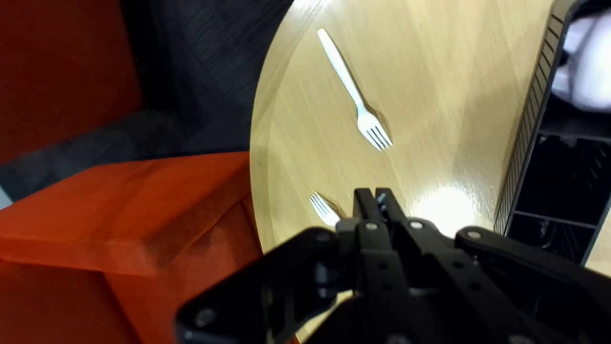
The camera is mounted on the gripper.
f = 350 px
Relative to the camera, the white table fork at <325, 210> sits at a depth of 50.2 centimeters.
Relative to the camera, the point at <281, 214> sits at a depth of 55.0 centimeters.
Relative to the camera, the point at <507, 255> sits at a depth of 10.9 centimeters.
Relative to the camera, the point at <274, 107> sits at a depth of 46.5 centimeters.
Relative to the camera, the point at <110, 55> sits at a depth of 112.7 centimeters.
